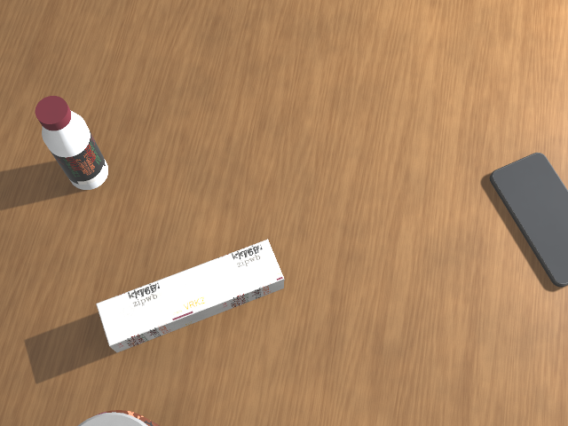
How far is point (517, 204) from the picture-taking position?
768 mm

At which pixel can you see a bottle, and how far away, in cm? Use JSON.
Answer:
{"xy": [71, 143], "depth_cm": 68.7}

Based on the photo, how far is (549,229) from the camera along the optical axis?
0.758 metres

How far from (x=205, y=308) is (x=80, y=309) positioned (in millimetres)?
137

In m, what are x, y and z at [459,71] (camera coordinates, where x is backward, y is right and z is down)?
(-0.838, 0.205, -0.166)

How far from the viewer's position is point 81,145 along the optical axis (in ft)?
2.288

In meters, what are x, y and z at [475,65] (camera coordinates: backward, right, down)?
(-0.841, 0.225, -0.174)

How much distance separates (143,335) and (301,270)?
0.174m

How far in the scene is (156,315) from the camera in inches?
27.30

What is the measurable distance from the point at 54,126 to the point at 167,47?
23.3 cm

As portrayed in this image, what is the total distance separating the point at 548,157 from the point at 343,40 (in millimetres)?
273

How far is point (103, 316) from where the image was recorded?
2.273 ft

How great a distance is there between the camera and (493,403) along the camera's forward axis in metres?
0.701

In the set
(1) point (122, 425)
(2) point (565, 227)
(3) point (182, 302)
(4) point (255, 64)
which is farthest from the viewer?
(4) point (255, 64)

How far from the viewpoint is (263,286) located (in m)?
0.705

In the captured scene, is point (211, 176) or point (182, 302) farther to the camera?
point (211, 176)

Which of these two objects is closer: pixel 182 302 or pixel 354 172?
pixel 182 302

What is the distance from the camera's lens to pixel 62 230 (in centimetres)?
76.3
